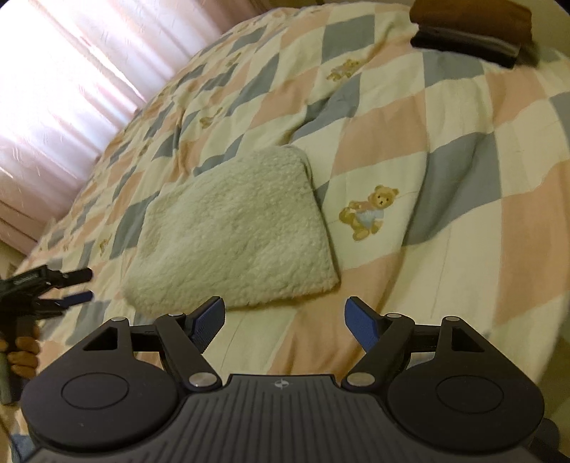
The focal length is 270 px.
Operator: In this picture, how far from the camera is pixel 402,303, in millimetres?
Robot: 237 mm
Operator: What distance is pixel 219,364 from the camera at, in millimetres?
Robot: 271 mm
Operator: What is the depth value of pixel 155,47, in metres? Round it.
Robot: 1.23 m
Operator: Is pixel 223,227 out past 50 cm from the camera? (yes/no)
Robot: No
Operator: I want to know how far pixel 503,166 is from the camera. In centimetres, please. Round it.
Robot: 24 cm
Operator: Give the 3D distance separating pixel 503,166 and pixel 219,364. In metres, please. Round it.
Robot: 0.42 m
